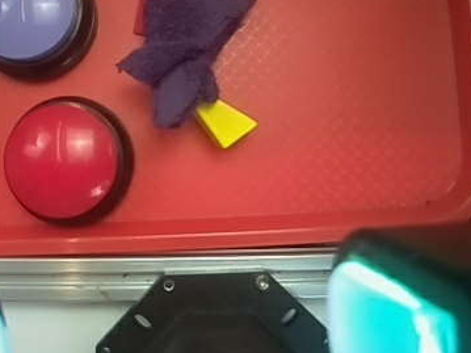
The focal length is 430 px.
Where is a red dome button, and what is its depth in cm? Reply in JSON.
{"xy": [62, 160], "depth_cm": 26.5}
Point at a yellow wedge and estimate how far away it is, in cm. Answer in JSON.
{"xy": [226, 125], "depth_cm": 26.9}
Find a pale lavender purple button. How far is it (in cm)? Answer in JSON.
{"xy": [24, 9], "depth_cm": 27.2}
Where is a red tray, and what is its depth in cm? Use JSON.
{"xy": [379, 125], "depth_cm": 30.1}
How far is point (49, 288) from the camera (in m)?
0.285
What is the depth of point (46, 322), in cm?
28.4
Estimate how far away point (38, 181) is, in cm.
26.6
